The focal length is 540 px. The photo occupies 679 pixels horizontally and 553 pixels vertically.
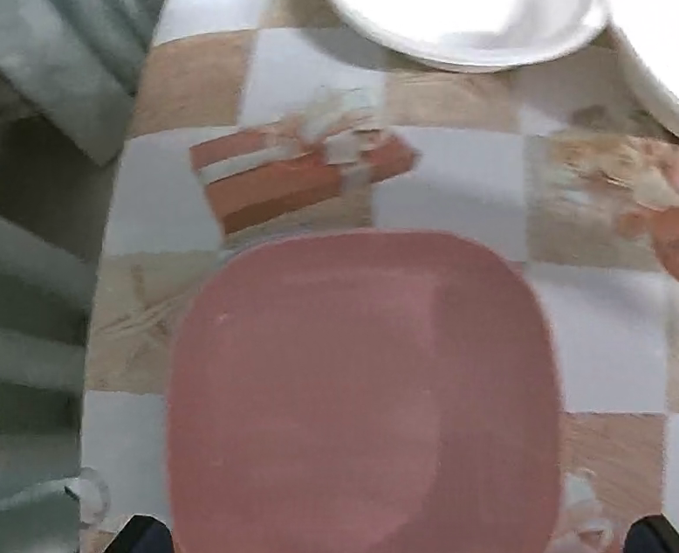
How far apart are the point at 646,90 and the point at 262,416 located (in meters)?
0.243

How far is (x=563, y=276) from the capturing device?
8.85 inches

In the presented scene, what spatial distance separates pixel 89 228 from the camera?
914mm

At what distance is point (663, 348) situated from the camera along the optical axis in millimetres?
212

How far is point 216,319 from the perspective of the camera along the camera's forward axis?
224 millimetres

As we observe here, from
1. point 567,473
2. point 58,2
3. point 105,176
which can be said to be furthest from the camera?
point 105,176

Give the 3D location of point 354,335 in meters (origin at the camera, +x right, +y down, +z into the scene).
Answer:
(0.006, 0.024, 0.220)

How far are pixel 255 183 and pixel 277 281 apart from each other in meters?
0.050

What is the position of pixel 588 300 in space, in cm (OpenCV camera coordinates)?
(11.0, 0.8, 22.1)

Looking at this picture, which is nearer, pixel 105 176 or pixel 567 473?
pixel 567 473

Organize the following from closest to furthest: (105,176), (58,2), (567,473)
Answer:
1. (567,473)
2. (58,2)
3. (105,176)

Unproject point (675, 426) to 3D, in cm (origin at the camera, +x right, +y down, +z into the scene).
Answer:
(15.2, 6.4, 20.2)

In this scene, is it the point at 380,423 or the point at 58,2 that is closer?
the point at 380,423

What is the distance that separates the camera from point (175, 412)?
0.214m

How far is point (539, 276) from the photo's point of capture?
226 mm

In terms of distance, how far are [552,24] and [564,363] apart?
0.587ft

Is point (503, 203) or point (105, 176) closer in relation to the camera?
point (503, 203)

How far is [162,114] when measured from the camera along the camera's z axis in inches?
10.04

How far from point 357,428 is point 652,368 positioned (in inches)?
5.34

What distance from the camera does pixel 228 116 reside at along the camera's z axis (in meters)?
0.251

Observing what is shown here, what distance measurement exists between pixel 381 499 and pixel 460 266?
0.342ft

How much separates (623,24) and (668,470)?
0.752ft

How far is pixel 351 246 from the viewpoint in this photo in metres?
0.229
